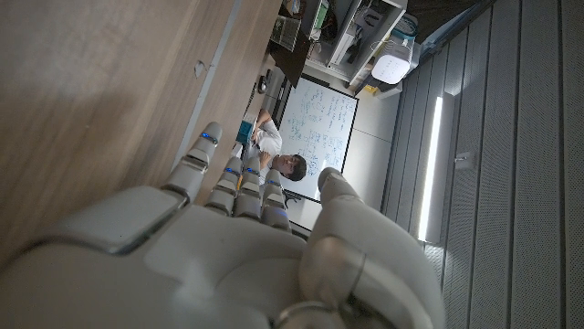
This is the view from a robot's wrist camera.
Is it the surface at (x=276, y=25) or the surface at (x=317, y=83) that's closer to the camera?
surface at (x=276, y=25)

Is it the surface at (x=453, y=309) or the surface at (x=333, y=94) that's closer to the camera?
surface at (x=453, y=309)

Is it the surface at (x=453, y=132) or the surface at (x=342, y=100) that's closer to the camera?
surface at (x=453, y=132)

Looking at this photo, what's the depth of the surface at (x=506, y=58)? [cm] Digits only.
149

